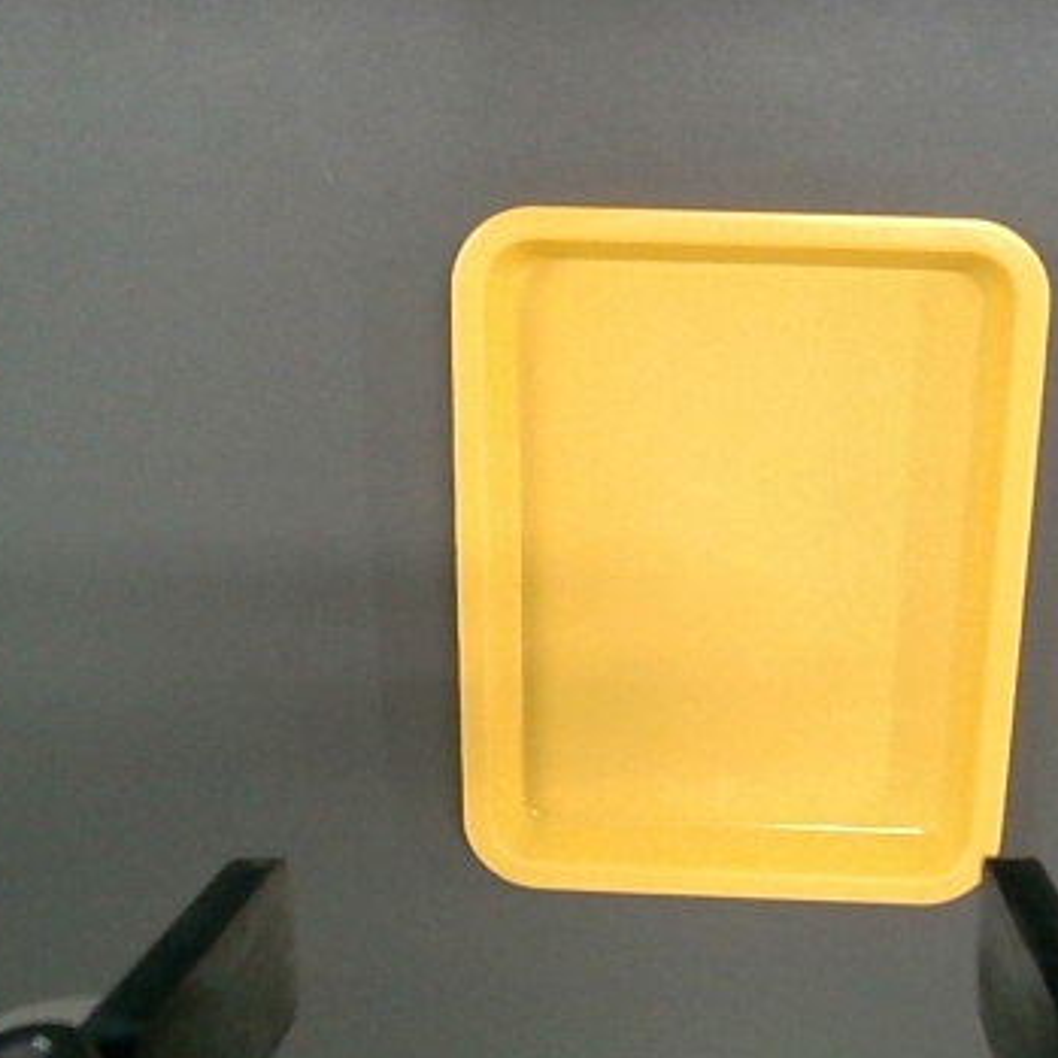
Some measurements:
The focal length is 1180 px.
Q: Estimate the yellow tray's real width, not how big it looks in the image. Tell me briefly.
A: The yellow tray is approximately 26.2 cm in width.
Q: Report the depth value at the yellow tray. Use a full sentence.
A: Judging by eye, the yellow tray is 55.5 cm from the camera.
